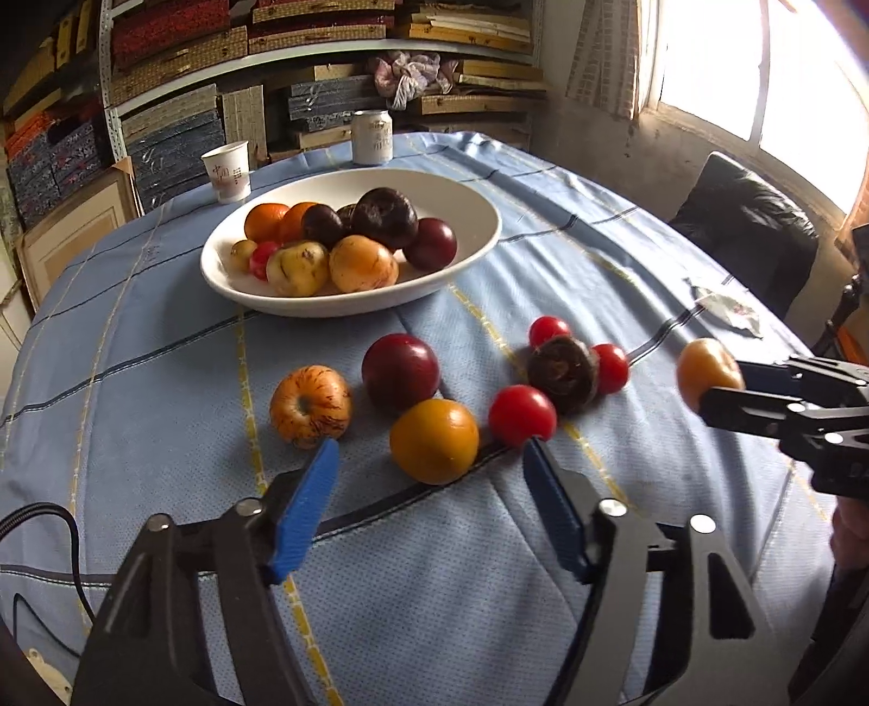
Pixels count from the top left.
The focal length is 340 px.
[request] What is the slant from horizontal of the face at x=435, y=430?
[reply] 22°
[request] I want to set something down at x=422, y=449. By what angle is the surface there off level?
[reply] 42°
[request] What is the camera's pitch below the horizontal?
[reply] 48°
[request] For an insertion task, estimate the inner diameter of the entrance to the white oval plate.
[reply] 10 inches
